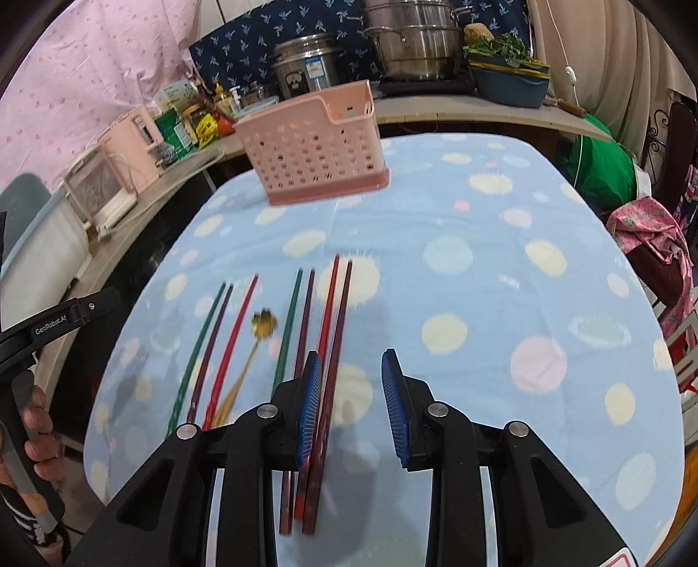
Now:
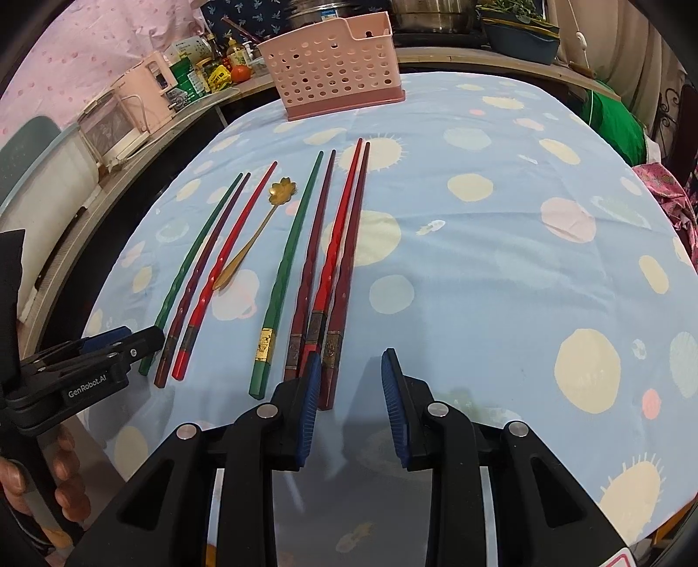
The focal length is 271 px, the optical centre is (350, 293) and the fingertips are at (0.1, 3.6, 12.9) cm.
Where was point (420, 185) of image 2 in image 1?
[395, 332]
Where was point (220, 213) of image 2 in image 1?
[208, 332]
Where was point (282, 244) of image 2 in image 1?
[267, 392]
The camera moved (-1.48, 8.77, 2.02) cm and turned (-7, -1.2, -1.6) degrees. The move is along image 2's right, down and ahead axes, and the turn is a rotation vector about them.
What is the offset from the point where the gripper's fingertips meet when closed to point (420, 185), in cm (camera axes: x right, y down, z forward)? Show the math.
Match in image 1: (395, 332)
Lens distortion: too large to triangulate
Estimated depth ≈ 18.9 cm
Right of the camera ≈ 5.3 cm
Down from the camera ≈ -8.2 cm
From the fingertips = (right, down, depth) - fingertips = (5.3, -8.2, 18.9) - (0.1, 3.6, 12.9) = (5.2, -11.8, 6.0) cm
Between the fingers? no
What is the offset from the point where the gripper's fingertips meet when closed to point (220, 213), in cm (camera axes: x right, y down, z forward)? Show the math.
Match in image 1: (208, 332)
Lens distortion: too large to triangulate
Estimated depth ≈ 24.5 cm
Right of the camera ≈ -13.3 cm
Down from the camera ≈ -8.2 cm
From the fingertips = (right, down, depth) - fingertips = (-13.3, -8.2, 24.5) - (0.1, 3.6, 12.9) = (-13.4, -11.8, 11.6) cm
Between the fingers? no
